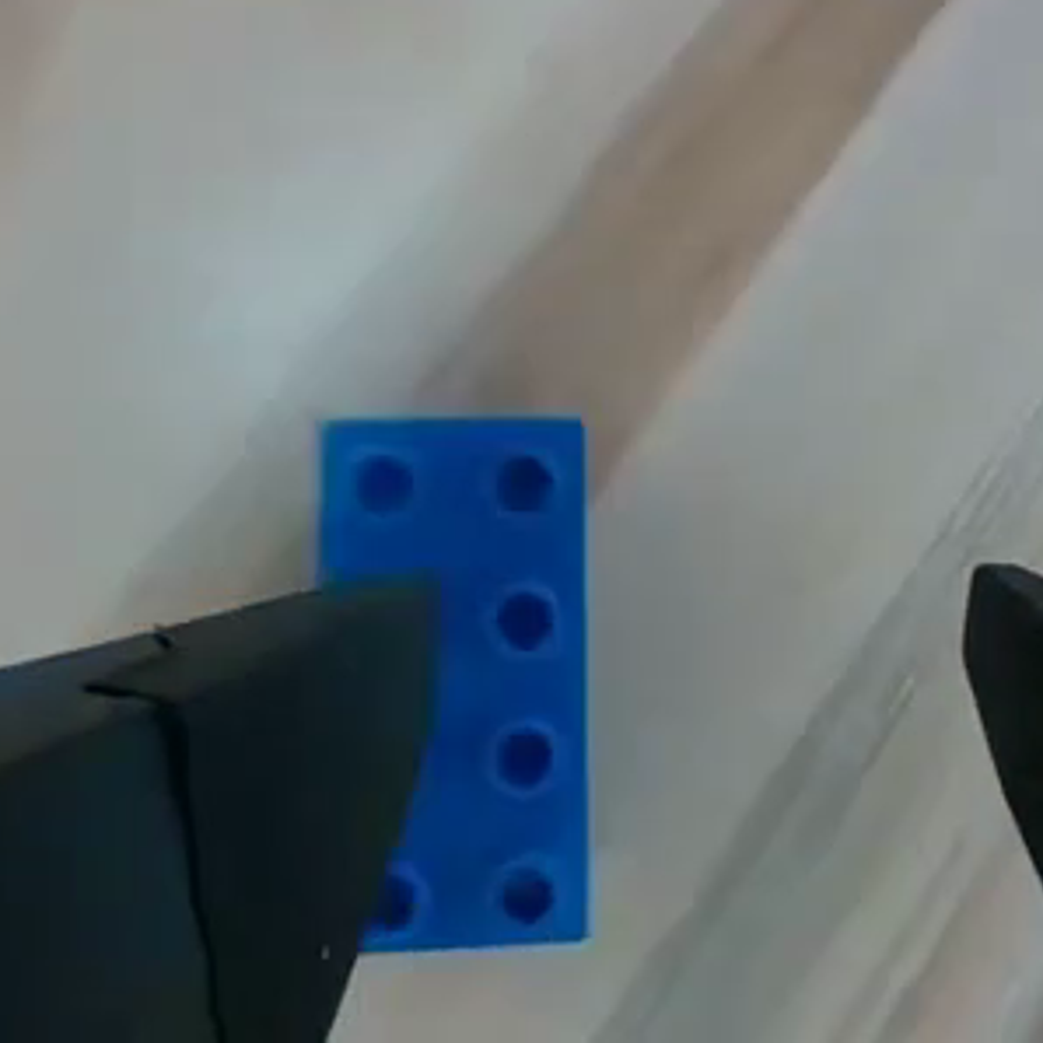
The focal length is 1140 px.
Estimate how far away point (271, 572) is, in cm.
16.3
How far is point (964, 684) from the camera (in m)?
0.174
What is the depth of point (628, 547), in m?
0.169
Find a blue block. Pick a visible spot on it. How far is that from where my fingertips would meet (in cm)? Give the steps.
Where the fingertips would meet: at (697, 620), depth: about 11.0 cm
Blue block: at (453, 488), depth: about 13.6 cm
Ahead = object depth - fingertip depth = 13.6 - 11.0 = 2.6 cm
Right of the fingertips: about -2.7 cm
Down from the fingertips: about -1.1 cm
Straight-line distance = sqrt(ahead^2 + right^2 + down^2) = sqrt(2.6^2 + (-2.7)^2 + (-1.1)^2) = 3.9 cm
